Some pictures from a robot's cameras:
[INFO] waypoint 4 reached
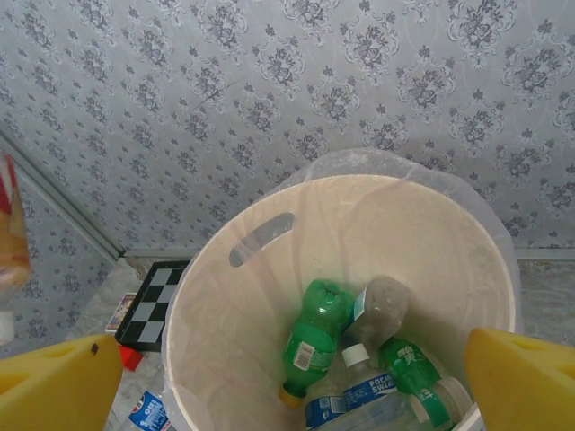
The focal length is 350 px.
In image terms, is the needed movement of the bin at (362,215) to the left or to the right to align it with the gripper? left
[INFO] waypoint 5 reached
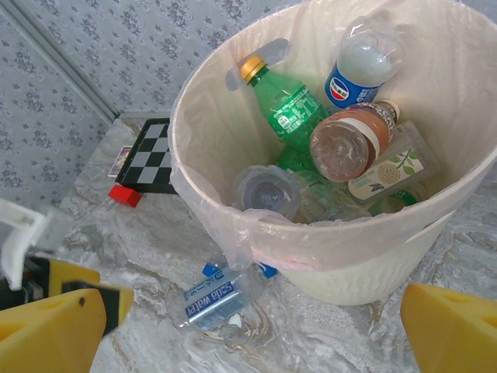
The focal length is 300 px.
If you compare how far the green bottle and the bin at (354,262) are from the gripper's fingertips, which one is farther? green bottle
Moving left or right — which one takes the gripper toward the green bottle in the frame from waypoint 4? right
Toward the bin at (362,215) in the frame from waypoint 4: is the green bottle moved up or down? up
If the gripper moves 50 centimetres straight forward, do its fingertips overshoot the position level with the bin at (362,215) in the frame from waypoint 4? Yes
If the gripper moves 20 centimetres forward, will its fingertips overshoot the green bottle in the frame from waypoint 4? No
